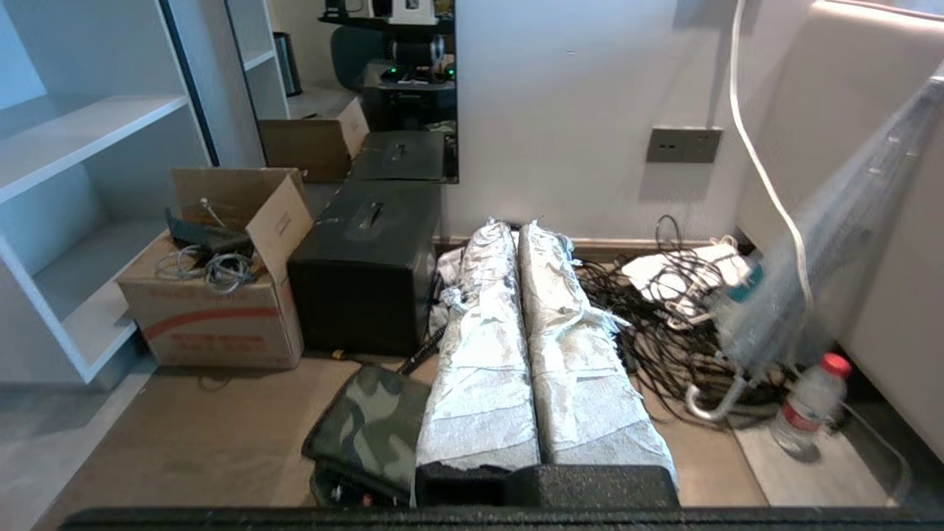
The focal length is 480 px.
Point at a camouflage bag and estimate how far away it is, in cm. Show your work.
Pixel: (365, 432)
Edge pixels: (351, 484), (399, 374)
Apparent span = √((399 − 351)² + (484 − 374)²) = 120 px
True span ≈ 18.6 cm
Depth = focal length × true span / apparent span = 480 × 18.6 / 120 = 74.4 cm
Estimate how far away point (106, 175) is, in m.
1.262
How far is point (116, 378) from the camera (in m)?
1.004
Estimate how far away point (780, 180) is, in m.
1.096
